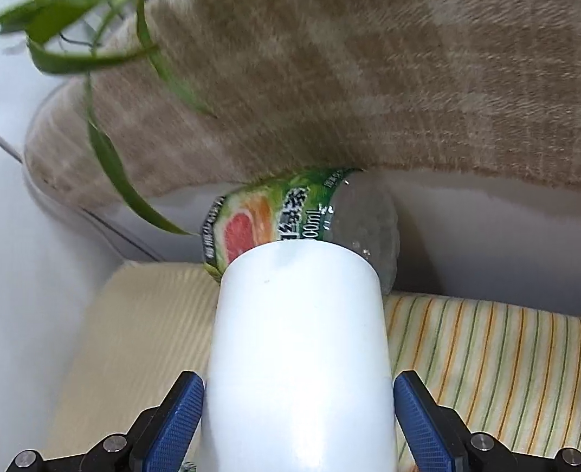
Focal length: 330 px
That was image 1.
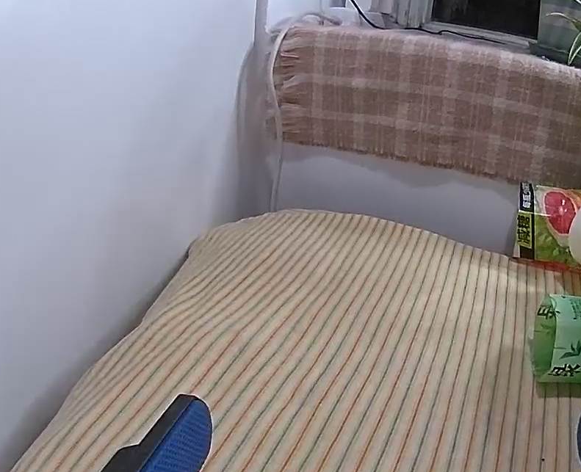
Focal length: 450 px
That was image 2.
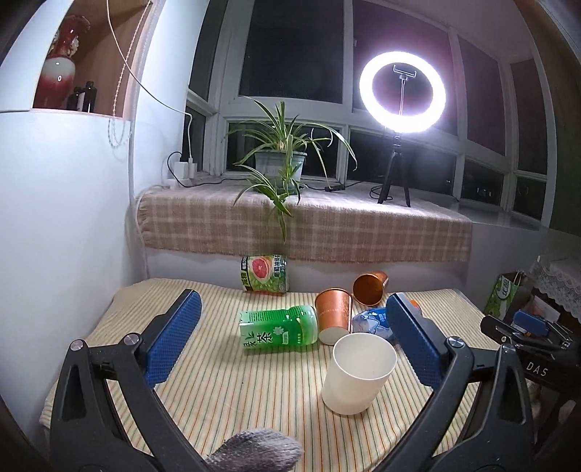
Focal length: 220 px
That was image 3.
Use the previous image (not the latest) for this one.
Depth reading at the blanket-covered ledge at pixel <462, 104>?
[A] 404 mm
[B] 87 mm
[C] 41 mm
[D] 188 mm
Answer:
[A]
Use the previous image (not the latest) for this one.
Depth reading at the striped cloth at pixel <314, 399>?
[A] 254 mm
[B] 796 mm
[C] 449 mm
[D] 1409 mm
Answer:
[A]
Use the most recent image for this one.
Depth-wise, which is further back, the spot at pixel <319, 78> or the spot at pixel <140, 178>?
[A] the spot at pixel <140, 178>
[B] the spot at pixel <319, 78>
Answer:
[B]
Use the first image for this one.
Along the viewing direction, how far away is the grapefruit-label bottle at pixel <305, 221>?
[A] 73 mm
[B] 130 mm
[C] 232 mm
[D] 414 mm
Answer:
[B]
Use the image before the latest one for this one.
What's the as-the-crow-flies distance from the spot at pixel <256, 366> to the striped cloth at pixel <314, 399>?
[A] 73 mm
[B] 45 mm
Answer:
[B]
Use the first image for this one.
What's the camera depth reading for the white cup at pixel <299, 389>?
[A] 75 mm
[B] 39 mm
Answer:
[A]
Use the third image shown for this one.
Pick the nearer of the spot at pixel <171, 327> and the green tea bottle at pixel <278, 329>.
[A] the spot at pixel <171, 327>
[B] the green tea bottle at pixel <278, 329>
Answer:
[A]
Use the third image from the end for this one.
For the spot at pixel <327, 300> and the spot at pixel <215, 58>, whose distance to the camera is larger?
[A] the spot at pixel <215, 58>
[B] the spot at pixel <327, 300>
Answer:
[A]
